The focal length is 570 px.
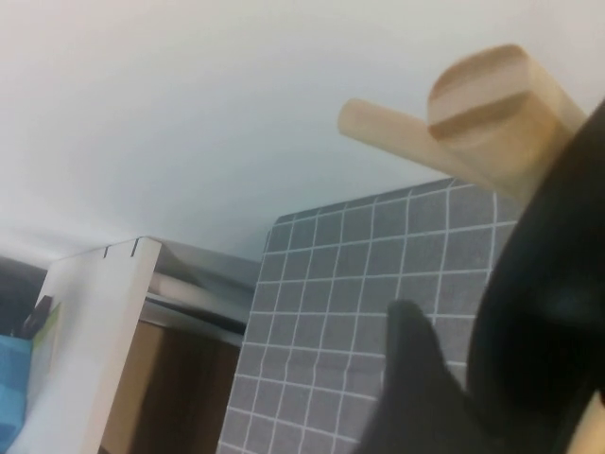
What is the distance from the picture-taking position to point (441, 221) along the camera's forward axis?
542 mm

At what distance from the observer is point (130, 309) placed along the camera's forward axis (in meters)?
0.93

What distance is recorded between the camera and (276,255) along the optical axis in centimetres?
73.5

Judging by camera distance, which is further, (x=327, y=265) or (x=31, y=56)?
(x=327, y=265)

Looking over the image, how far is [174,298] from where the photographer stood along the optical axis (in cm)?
107.2

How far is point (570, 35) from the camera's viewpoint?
0.33 meters

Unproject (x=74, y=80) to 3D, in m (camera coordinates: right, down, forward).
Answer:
(-0.193, -0.134, 0.503)

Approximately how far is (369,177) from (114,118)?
254 millimetres

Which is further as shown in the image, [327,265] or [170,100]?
[327,265]

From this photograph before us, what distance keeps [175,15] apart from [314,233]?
349mm

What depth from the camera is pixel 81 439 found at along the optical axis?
84.9cm

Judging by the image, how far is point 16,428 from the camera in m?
1.08

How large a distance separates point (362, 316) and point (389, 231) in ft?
0.30

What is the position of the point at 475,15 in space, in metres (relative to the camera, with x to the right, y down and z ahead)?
(0.106, -0.127, 0.336)

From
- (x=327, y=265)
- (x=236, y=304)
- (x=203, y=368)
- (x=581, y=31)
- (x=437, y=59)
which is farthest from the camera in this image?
(x=203, y=368)

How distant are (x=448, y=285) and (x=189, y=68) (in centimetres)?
28.7

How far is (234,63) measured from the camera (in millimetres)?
431

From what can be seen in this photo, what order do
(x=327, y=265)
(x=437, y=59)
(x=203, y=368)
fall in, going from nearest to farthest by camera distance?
(x=437, y=59) < (x=327, y=265) < (x=203, y=368)

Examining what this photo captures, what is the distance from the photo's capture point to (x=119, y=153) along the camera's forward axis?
63.3 centimetres

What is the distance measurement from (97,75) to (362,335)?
0.34 metres

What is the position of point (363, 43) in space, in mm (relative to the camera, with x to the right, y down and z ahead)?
(45, -126, 379)

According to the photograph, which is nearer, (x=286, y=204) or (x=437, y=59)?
(x=437, y=59)

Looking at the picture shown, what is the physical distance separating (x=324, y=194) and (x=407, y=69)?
0.25 meters
